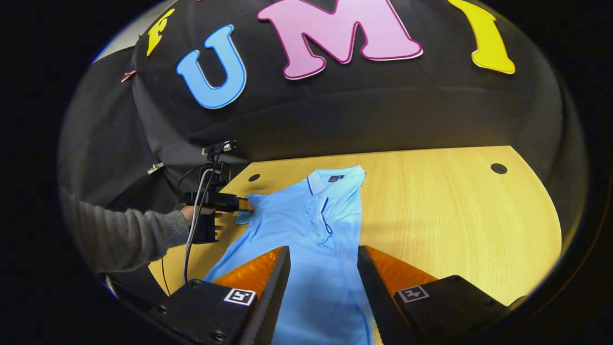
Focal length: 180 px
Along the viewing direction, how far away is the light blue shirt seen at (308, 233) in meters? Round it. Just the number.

0.37

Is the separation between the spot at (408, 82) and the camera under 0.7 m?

yes

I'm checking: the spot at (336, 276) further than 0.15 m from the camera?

yes

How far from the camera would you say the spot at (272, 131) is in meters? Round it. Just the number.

0.60

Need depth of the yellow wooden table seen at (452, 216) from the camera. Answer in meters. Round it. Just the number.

0.24

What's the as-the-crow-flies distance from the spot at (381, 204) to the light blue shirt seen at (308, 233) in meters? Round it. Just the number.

0.17

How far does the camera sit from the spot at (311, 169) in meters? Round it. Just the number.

0.61

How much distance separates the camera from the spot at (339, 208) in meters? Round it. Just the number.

0.40

